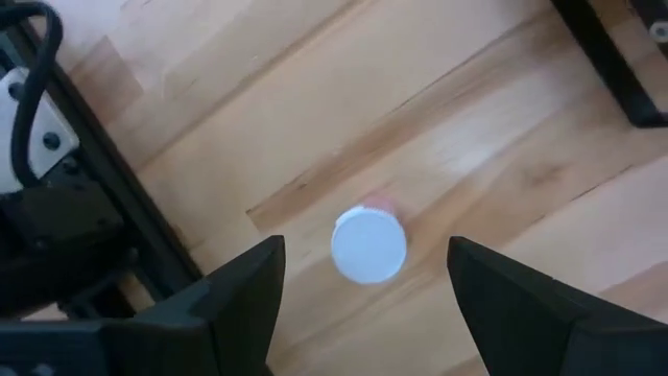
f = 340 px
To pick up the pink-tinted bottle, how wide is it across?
0.027 m
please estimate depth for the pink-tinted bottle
0.119 m
